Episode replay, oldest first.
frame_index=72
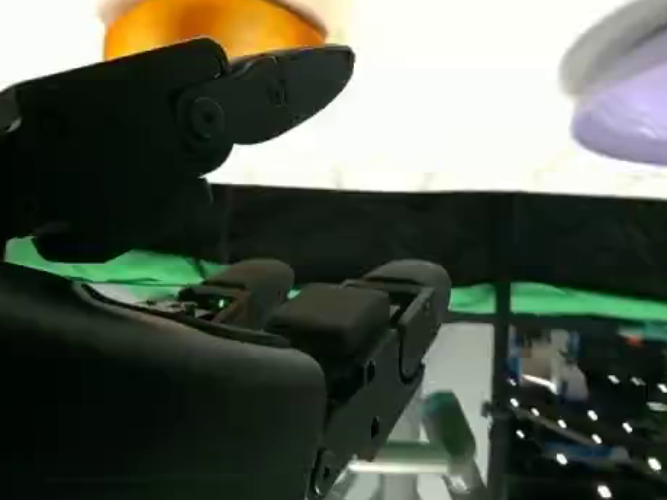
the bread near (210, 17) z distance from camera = 0.23 m
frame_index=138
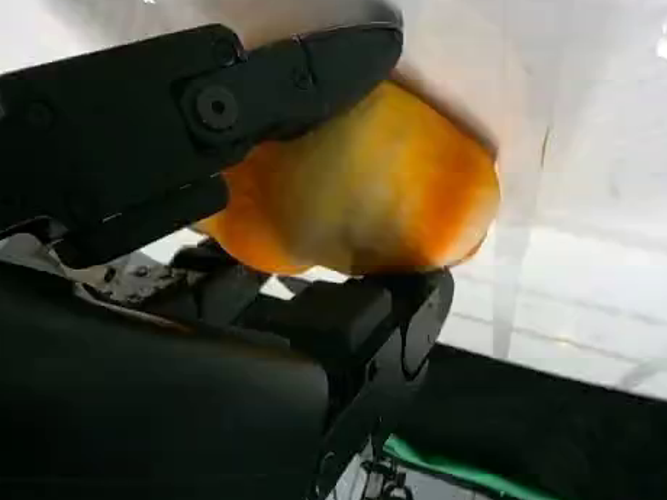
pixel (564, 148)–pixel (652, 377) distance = 0.27 m
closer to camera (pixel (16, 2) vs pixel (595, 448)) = pixel (16, 2)
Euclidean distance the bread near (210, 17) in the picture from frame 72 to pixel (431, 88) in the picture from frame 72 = 0.14 m
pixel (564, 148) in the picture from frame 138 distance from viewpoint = 0.15 m
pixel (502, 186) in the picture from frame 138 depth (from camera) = 0.18 m
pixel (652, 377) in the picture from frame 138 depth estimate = 0.36 m
